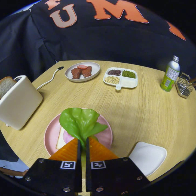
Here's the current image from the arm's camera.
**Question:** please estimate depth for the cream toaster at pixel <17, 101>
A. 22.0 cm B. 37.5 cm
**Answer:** A

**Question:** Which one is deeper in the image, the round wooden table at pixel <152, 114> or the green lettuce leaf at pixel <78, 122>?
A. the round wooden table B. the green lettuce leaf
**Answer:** A

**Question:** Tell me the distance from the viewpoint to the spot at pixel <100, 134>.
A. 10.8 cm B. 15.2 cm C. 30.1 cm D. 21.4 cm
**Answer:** D

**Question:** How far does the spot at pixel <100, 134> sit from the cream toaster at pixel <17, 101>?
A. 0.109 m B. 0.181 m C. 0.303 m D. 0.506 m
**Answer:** C

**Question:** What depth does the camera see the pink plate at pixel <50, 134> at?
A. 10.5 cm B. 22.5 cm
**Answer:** B

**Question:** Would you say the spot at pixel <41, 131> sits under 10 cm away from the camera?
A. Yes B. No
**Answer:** B

